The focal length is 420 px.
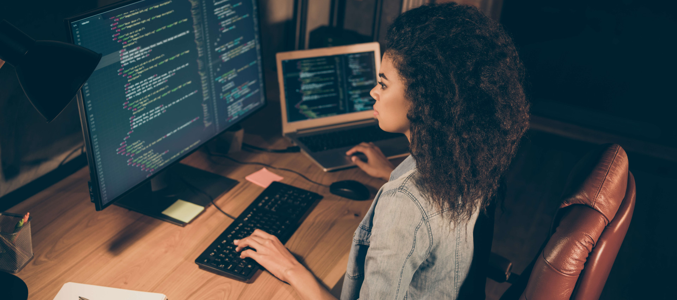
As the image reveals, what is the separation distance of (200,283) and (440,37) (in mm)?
623

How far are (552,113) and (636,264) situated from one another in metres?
1.42

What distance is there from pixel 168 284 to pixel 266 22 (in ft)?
4.56

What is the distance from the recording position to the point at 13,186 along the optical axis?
1009 mm

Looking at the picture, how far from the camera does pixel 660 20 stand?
2.81 meters

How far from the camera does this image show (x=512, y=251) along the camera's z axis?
2070 millimetres

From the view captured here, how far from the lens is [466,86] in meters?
0.65

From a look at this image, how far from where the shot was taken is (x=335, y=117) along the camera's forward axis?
1435 mm

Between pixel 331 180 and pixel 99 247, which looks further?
pixel 331 180

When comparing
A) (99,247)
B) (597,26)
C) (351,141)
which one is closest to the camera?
(99,247)

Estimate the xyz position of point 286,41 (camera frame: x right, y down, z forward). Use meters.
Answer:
(-0.26, -0.55, 2.13)

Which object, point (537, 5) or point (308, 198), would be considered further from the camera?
point (537, 5)

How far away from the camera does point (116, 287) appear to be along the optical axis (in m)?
0.78

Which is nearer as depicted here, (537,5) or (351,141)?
(351,141)

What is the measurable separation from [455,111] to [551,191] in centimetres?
224

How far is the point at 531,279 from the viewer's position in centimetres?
66

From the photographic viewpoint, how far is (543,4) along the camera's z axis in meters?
3.09

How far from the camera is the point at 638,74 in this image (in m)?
3.00

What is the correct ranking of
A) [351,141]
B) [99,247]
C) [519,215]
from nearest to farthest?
[99,247], [351,141], [519,215]

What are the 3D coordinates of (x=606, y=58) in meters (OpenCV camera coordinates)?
(1.94, -0.66, 3.04)

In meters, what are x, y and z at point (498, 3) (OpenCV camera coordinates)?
(1.09, -1.00, 2.86)

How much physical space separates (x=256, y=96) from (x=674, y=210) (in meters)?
2.59

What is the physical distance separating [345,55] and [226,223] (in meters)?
0.72
